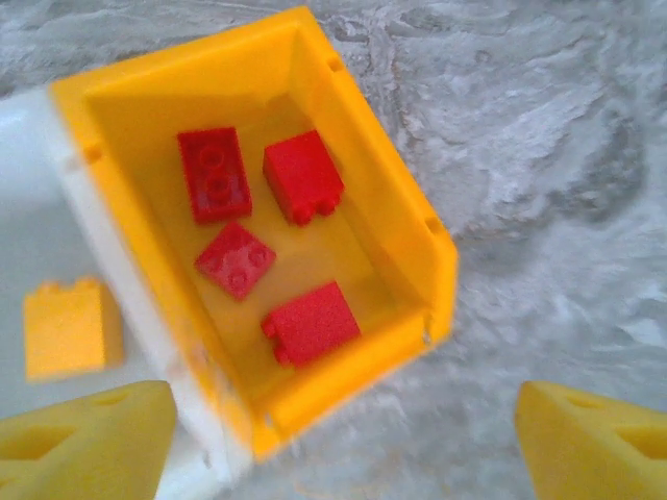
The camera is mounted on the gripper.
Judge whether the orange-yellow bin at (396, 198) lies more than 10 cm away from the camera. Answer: yes
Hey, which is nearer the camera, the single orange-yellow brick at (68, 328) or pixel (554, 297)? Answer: the single orange-yellow brick at (68, 328)
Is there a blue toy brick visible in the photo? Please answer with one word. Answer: No
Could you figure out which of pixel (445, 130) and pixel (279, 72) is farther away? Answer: pixel (445, 130)
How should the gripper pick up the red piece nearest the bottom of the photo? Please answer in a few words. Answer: Grip its opposite sides gently.
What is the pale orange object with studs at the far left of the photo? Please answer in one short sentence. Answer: It is a toy building brick.
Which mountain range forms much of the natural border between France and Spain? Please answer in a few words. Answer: The Pyrenees
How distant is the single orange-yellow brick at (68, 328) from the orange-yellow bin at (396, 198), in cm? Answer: around 16 cm
